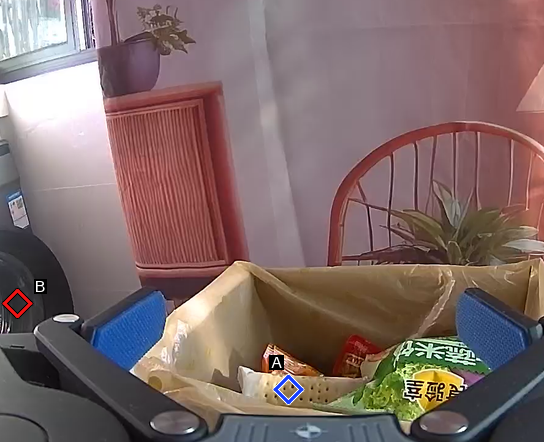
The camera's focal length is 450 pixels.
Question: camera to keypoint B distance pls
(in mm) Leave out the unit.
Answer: 1066

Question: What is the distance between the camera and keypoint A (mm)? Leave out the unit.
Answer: 345

